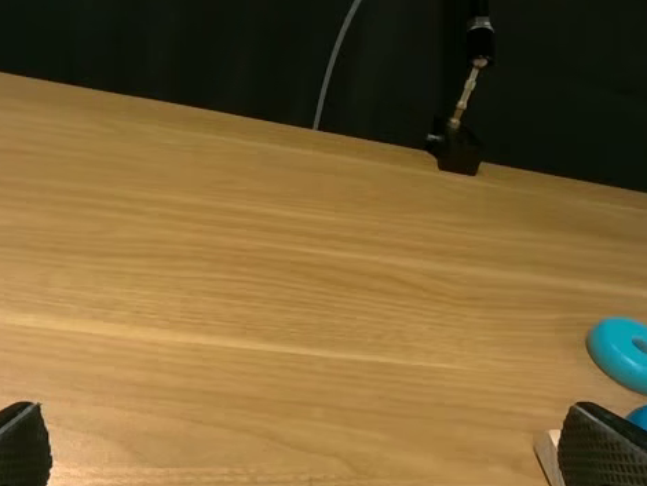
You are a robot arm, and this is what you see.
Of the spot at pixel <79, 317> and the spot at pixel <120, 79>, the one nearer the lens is the spot at pixel <79, 317>.
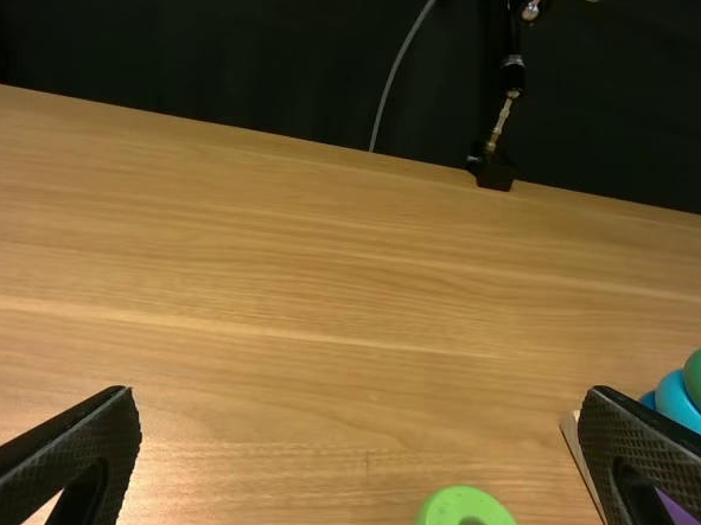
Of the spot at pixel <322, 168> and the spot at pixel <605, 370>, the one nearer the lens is the spot at pixel <605, 370>.
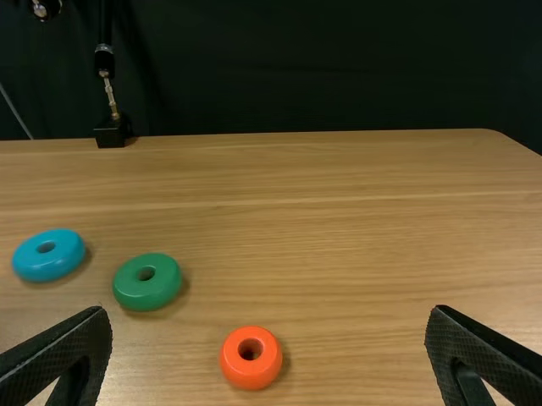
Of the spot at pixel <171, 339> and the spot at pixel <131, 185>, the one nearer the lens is the spot at pixel <171, 339>.
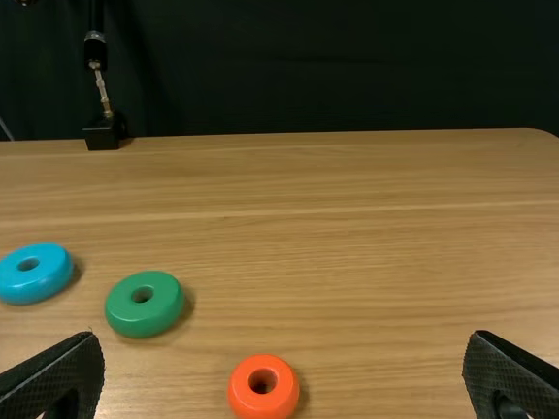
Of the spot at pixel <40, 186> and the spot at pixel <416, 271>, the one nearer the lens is the spot at pixel <416, 271>.
